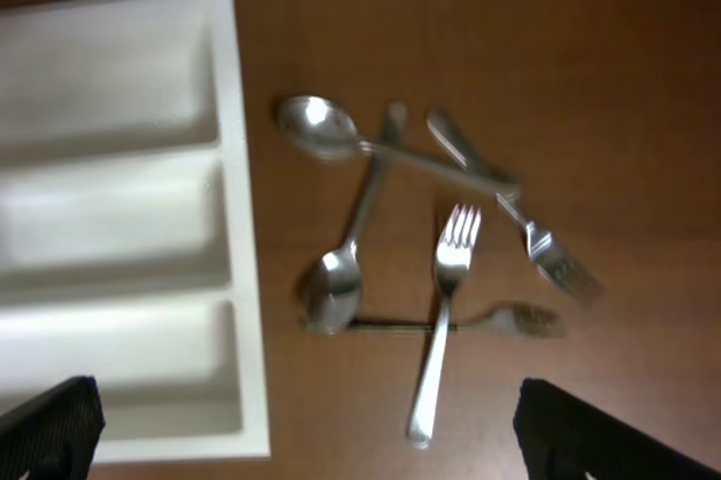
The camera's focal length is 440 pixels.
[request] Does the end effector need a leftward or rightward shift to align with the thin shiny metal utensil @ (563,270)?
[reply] right
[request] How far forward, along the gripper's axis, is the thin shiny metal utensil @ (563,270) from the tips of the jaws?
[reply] about 23.0 centimeters
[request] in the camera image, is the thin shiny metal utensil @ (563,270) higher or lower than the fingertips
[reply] higher
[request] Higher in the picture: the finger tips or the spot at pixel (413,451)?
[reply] the finger tips
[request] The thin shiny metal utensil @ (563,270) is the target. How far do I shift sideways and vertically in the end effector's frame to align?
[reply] 20.3 centimeters to the right, then 9.2 centimeters down
